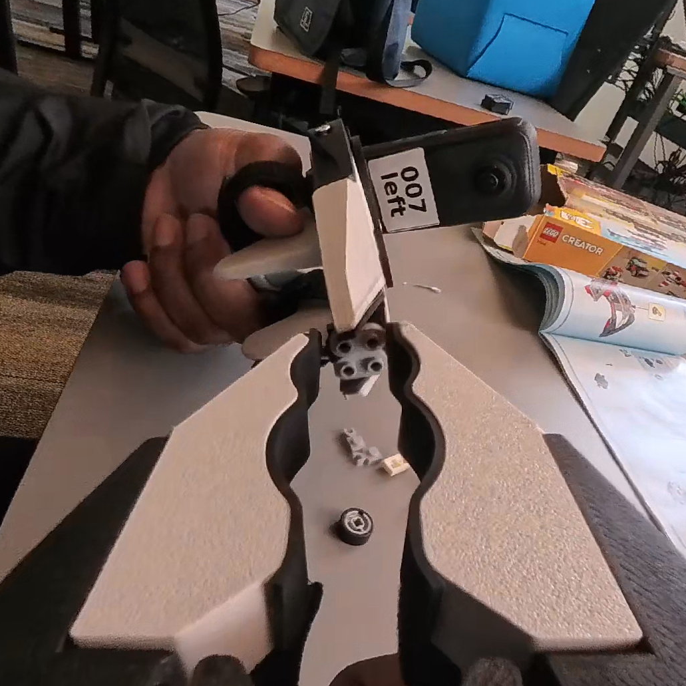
deeper of the surface at column 213, row 355 and the surface at column 567, row 608: The surface at column 213, row 355
the surface at column 516, row 585 depth (from camera): 6.8cm
the surface at column 106, row 535 distance from lens: 7.5cm
the surface at column 587, row 126 distance from viewpoint: 412.9cm
the surface at column 572, row 97 z distance from camera: 137.6cm
the surface at column 379, row 322 distance to camera: 15.9cm
3D distance between the surface at column 379, row 322 and the surface at column 567, row 608: 10.3cm
